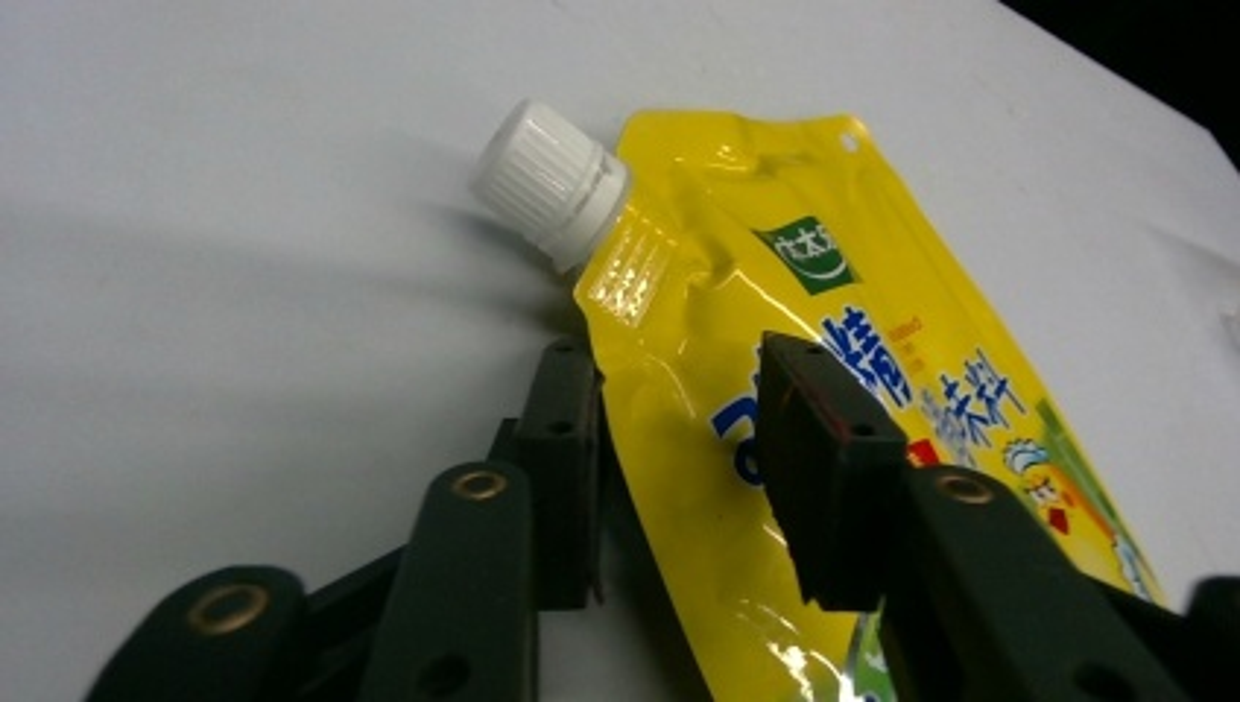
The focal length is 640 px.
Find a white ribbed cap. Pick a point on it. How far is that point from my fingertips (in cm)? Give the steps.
Where the fingertips would meet: pixel (674, 393), depth ≈ 11.4 cm
White ribbed cap: pixel (542, 182), depth ≈ 8.9 cm
Ahead = object depth − fingertip depth = 8.9 − 11.4 = -2.5 cm
Right of the fingertips ≈ -2.0 cm
Down from the fingertips ≈ -3.1 cm
Straight-line distance = √(ahead² + right² + down²) = √((-2.5)² + (-2.0)² + (-3.1)²) = 4.5 cm
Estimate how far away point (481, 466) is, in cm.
6.9
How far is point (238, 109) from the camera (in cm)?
10.7
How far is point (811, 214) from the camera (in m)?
0.137
